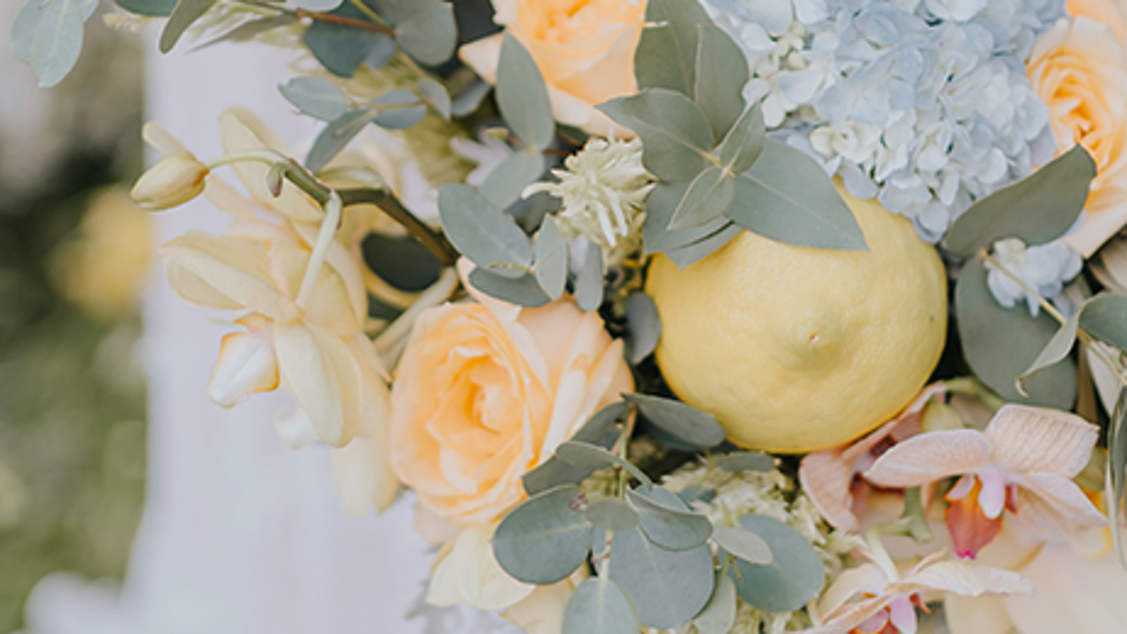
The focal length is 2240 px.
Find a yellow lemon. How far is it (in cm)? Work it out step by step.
Position in the image: (803, 332)
Edges: (659, 359), (945, 308)
Size in pixels = √((945 - 659)² + (359 - 308)²) = 291 px
Actual size ≈ 7.4 cm
Depth = focal length · actual size / size in pixels = 2240 · 7.4 / 291 = 57.0 cm
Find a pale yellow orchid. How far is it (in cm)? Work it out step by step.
Position in the image: (293, 332)
Edges: (228, 235), (393, 486)
Size in pixels = √((393 - 228)² + (486 - 235)²) = 300 px
Actual size ≈ 7.8 cm
Depth = focal length · actual size / size in pixels = 2240 · 7.8 / 300 = 58.2 cm
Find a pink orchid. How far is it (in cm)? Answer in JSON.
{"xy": [894, 598], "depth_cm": 57.2}
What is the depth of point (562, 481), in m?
0.570
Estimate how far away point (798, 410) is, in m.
0.571
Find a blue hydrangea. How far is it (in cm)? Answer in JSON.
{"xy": [872, 30], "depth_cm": 56.4}
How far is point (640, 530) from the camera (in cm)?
56.3
